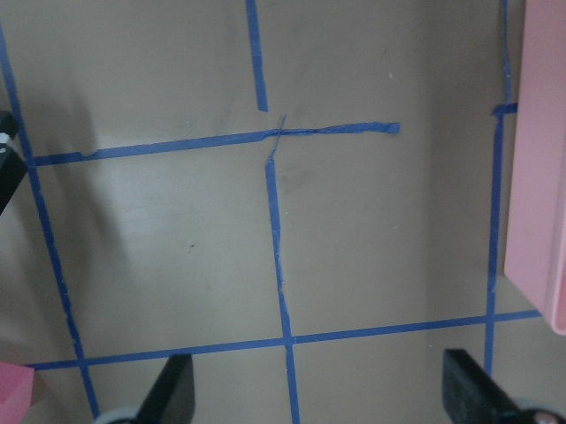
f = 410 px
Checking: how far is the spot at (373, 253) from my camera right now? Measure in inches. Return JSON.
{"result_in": 17.8}
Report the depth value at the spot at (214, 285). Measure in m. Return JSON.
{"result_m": 0.459}
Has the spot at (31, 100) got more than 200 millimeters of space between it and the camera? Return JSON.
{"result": true}
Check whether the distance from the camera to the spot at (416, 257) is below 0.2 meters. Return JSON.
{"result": false}
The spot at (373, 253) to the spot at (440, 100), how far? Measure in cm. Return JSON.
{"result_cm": 17.2}
